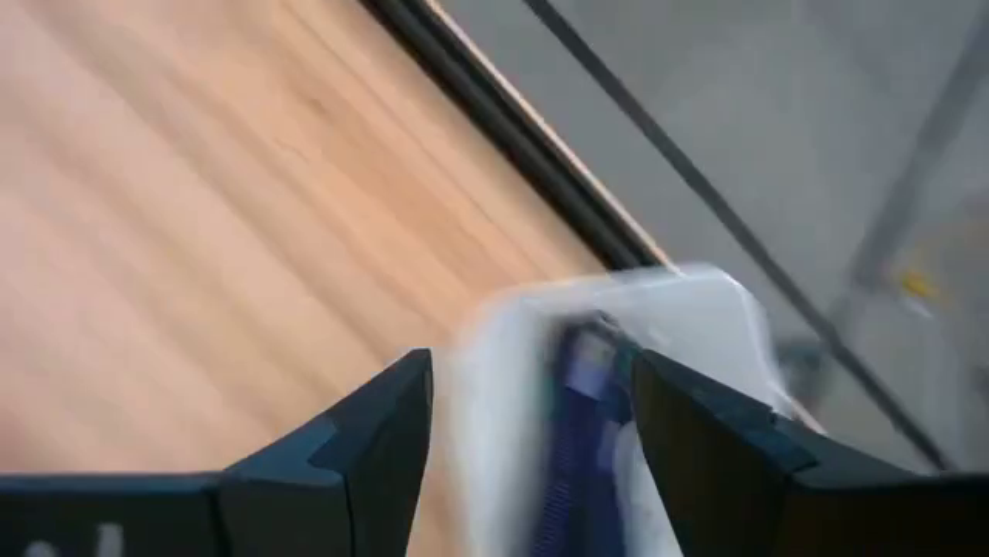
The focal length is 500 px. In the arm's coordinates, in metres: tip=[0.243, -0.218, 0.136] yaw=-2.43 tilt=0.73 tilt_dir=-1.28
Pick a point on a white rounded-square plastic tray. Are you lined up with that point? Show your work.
White rounded-square plastic tray: pixel (703, 316)
Where the gripper would land if lowered vertically: (405, 403)
Error right in the image ≈ 0.131 m
Error up in the image ≈ 0.040 m
Image right, in the arm's axes = (cos(yaw), sin(yaw)) = (cos(-2.43), sin(-2.43)) = (-0.757, -0.653)
Image up, in the arm's axes = (-sin(yaw), cos(yaw)) = (0.653, -0.757)
Move = error right * image right + error up * image up = 0.131 * (-0.757, -0.653) + 0.040 * (0.653, -0.757) = (-0.073, -0.116) m
New position = tip + move = (0.243, -0.218) + (-0.073, -0.116) = (0.170, -0.334) m
Distance to move = sqrt((-0.073)^2 + (-0.116)^2) = 0.137 m
Lined up (within 0.02 m)? 0.137 >= 0.02, so no
